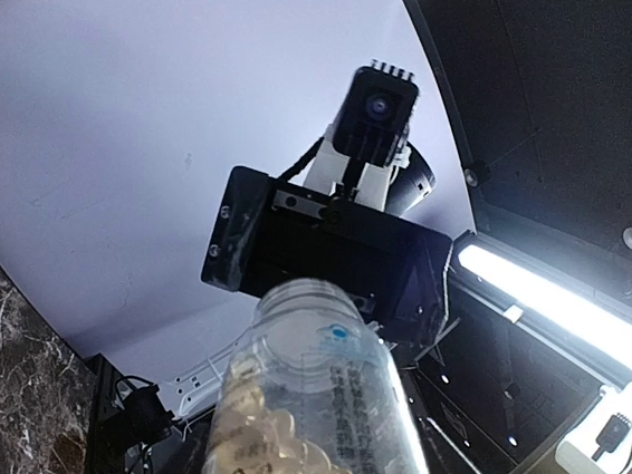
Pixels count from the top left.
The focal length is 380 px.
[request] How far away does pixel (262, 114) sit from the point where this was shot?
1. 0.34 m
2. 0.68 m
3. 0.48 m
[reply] 2. 0.68 m
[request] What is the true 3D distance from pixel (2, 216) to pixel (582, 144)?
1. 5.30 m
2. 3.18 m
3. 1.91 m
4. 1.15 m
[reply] 2. 3.18 m
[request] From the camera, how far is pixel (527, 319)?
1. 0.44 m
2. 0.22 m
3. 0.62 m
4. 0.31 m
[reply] 3. 0.62 m
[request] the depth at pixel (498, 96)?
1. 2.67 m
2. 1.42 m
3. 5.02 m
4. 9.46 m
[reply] 1. 2.67 m
